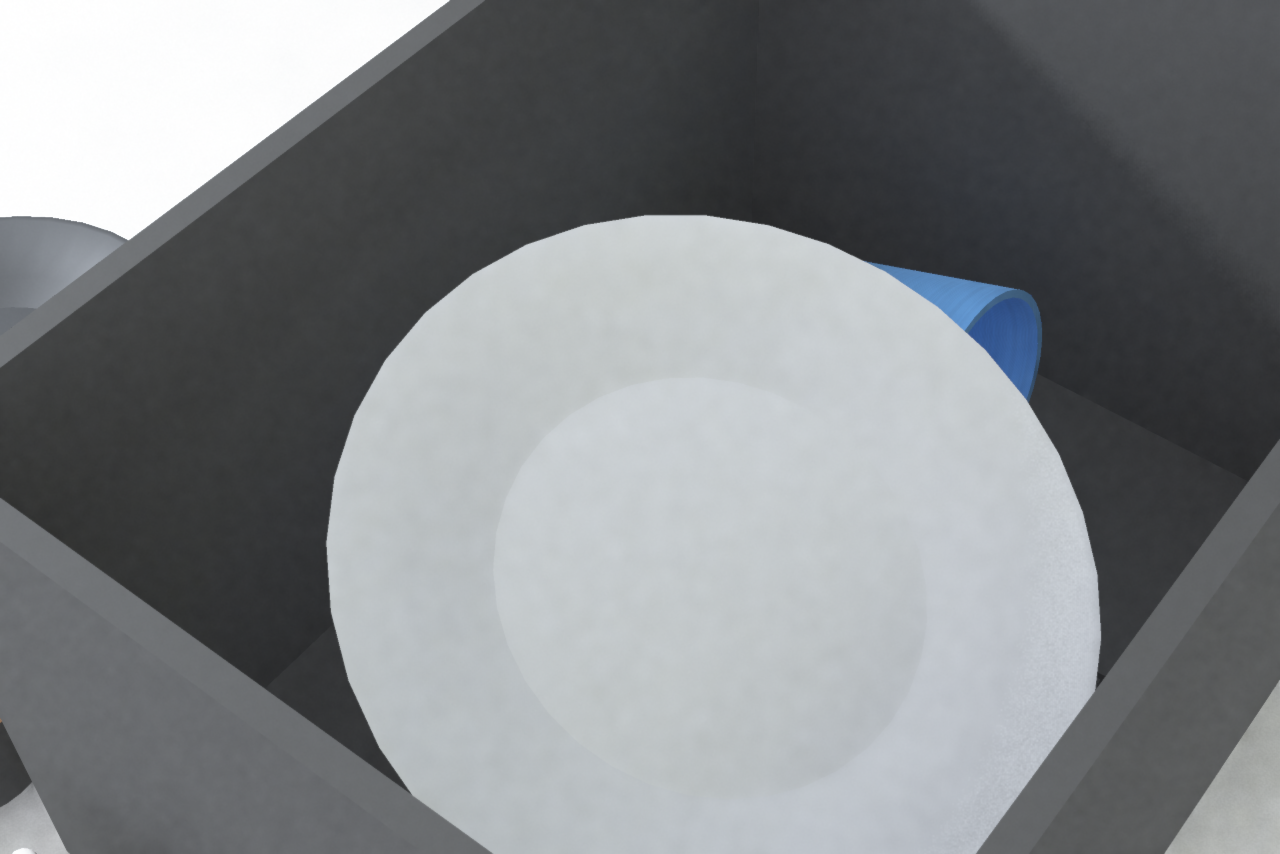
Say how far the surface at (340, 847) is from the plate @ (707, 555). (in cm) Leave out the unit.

19.5

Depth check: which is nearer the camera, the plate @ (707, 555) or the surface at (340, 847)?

surface at (340, 847)

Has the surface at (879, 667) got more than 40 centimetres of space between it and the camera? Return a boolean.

true

